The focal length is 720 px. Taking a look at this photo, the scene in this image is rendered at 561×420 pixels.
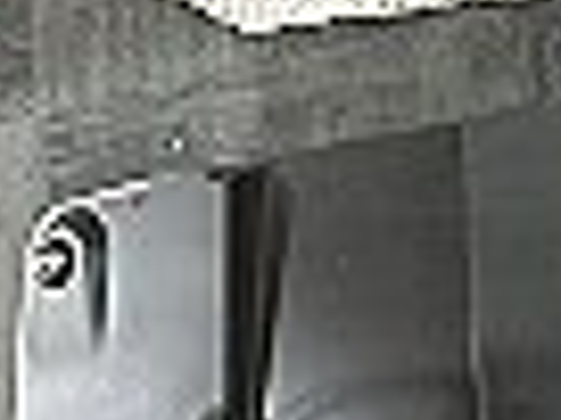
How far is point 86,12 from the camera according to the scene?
3.357 feet

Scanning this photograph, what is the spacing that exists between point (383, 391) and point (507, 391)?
0.086 meters

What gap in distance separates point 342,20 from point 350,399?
0.466m

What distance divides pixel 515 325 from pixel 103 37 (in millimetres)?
757

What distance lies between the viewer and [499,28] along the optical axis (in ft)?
2.356

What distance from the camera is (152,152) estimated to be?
3.114 ft

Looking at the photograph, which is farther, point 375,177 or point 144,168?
point 144,168

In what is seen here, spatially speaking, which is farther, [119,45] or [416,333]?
[119,45]

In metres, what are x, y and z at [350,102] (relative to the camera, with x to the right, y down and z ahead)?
(0.079, -0.120, 0.801)

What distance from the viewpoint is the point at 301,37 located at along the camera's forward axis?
83.9 cm

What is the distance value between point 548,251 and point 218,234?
0.240 metres

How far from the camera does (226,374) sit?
53.2 cm

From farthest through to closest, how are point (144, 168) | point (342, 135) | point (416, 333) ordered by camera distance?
1. point (144, 168)
2. point (342, 135)
3. point (416, 333)

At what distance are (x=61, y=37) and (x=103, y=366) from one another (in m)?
0.617

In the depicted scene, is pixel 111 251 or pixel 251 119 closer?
pixel 111 251

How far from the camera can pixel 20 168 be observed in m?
1.078

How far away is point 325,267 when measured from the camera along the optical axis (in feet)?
1.745

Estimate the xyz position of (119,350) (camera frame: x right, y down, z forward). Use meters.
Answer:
(-0.129, 0.113, 0.586)

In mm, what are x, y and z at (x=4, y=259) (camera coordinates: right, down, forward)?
(-413, 74, 1089)

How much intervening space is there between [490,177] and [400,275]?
0.096 metres

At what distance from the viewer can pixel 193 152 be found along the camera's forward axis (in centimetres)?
91.5

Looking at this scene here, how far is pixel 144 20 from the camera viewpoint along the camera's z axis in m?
0.965

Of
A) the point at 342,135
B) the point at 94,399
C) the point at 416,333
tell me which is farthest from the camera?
the point at 342,135
